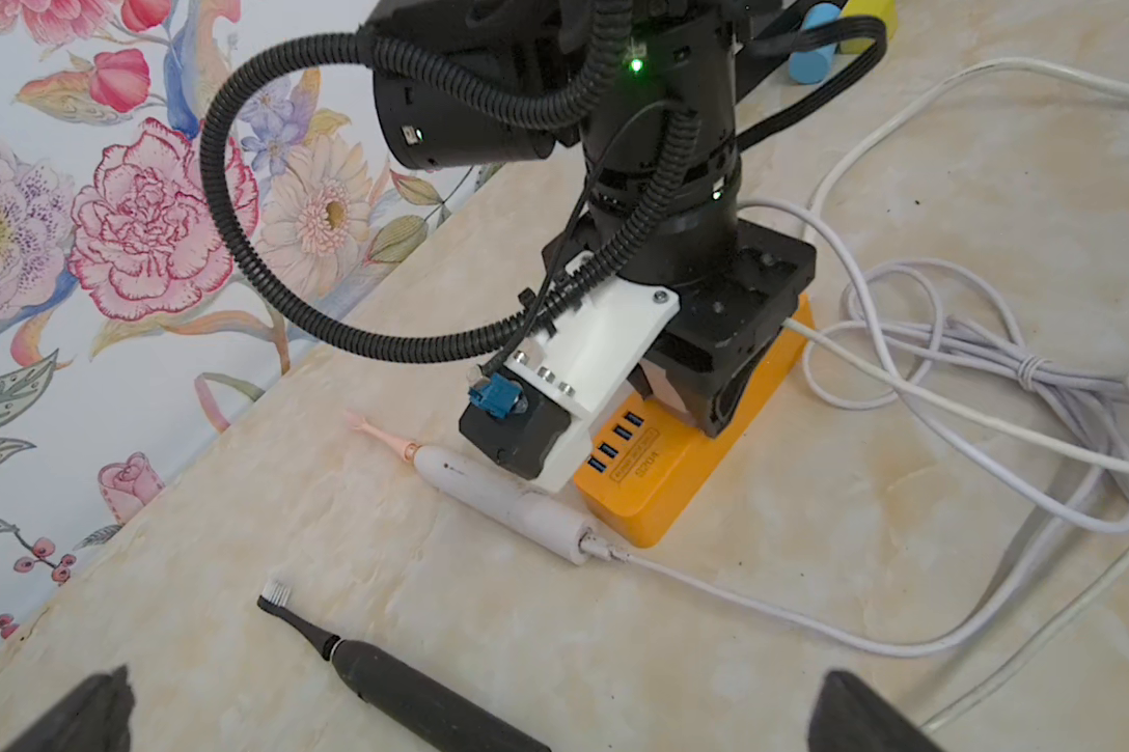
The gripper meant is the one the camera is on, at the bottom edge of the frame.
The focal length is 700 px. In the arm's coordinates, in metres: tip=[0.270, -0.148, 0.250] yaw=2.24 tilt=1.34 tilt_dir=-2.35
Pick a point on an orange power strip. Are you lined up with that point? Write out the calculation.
Orange power strip: pixel (644, 472)
Going straight down, the gripper lands: below the image
Gap right in the image ≈ -0.006 m
Gap up in the image ≈ 0.173 m
Image right, in the arm's axes = (cos(yaw), sin(yaw)) = (cos(2.24), sin(2.24)) = (-0.620, 0.784)
Image up, in the arm's axes = (-sin(yaw), cos(yaw)) = (-0.784, -0.620)
Move = gap right × image right + gap up × image up = -0.006 × (-0.620, 0.784) + 0.173 × (-0.784, -0.620) = (-0.132, -0.112) m
Goal = tip + move = (0.270, -0.148) + (-0.132, -0.112) = (0.138, -0.260) m
Distance to move = √((-0.132)² + (-0.112)²) = 0.173 m
Lined up (within 0.02 m)? 0.173 ≥ 0.02, so no
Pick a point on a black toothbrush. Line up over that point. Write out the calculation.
Black toothbrush: pixel (472, 735)
Going straight down, the gripper lands: below the image
Gap right in the image ≈ -0.108 m
Gap up in the image ≈ 0.080 m
Image right, in the arm's axes = (cos(yaw), sin(yaw)) = (cos(2.24), sin(2.24)) = (-0.620, 0.784)
Image up, in the arm's axes = (-sin(yaw), cos(yaw)) = (-0.784, -0.620)
Move = gap right × image right + gap up × image up = -0.108 × (-0.620, 0.784) + 0.080 × (-0.784, -0.620) = (0.004, -0.134) m
Goal = tip + move = (0.270, -0.148) + (0.004, -0.134) = (0.274, -0.282) m
Distance to move = √(0.004² + (-0.134)²) = 0.134 m
Lined up before the move (within 0.02 m)? 0.134 ≥ 0.02, so no
